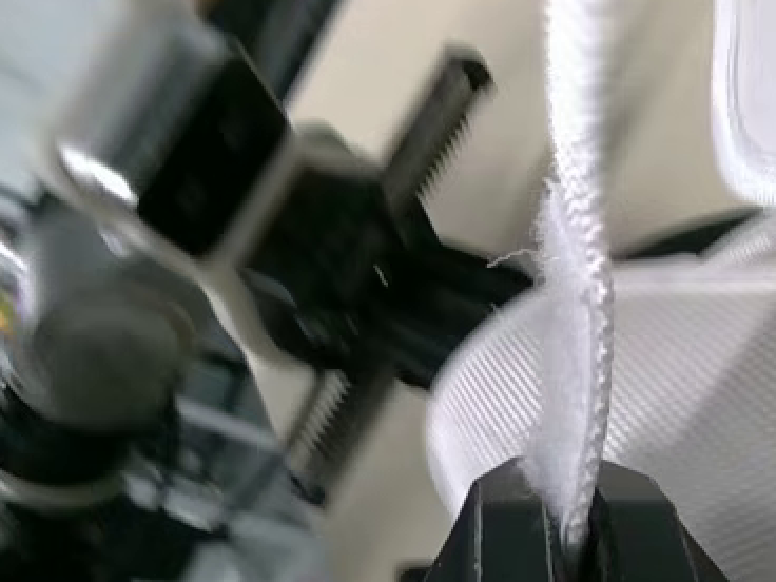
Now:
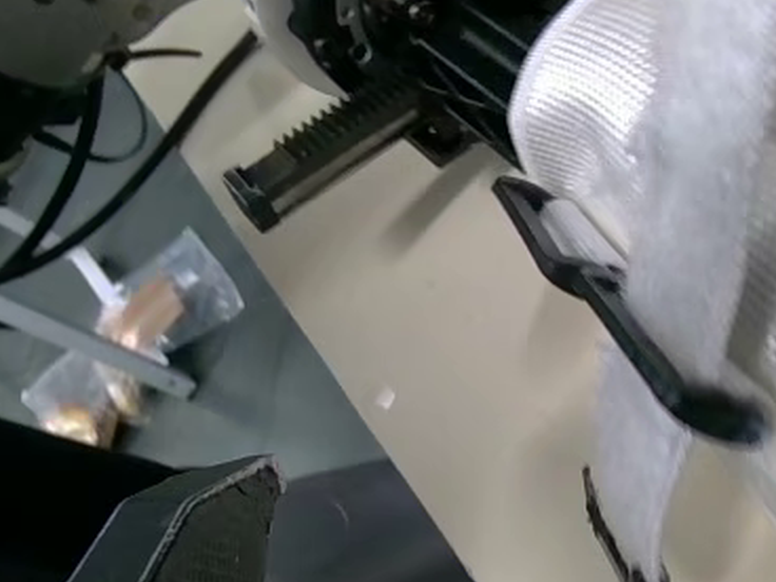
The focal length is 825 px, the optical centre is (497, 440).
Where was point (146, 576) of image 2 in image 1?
on the gripper
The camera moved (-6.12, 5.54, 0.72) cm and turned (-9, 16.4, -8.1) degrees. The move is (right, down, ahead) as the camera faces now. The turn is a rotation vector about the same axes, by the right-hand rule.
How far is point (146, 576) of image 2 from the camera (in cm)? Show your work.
Same point in image 1: it moves with the camera, so can't triangulate
Depth ~ 6.8 cm
